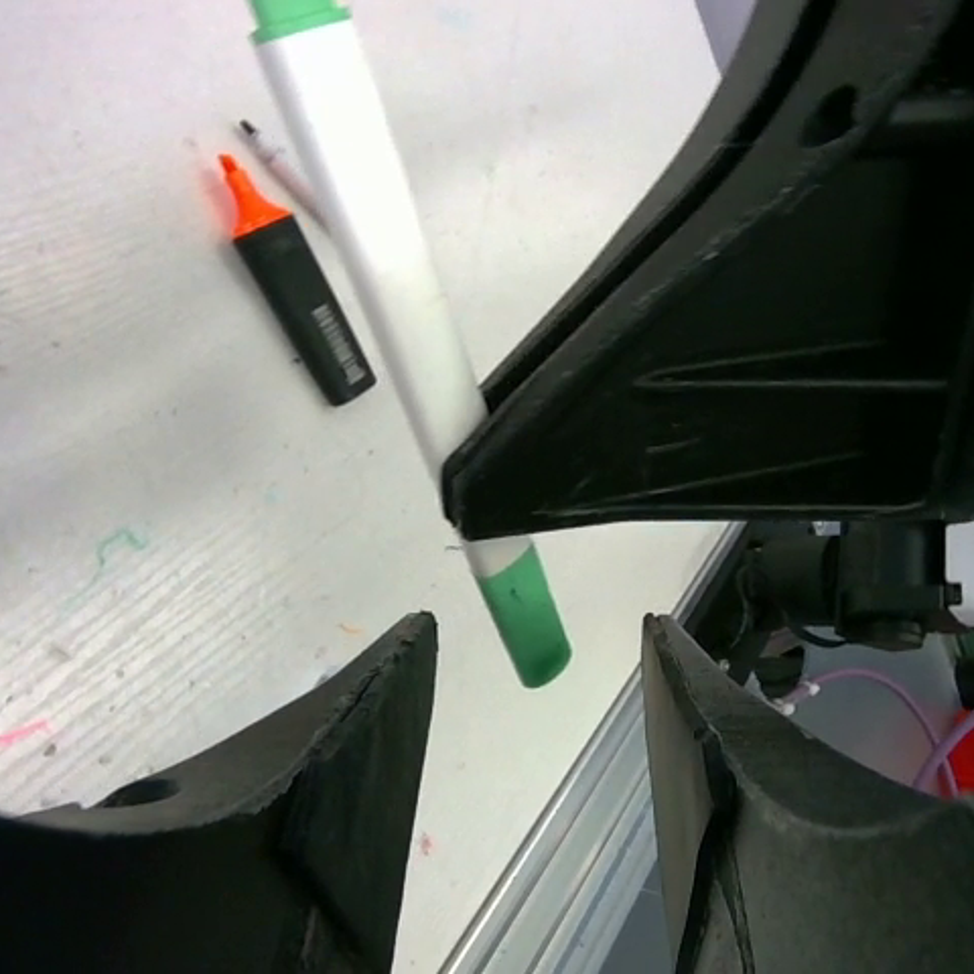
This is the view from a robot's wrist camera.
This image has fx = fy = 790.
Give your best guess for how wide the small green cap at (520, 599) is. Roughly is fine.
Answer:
My estimate is 12 millimeters.
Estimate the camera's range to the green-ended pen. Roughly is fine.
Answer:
About 96 millimeters from the camera.
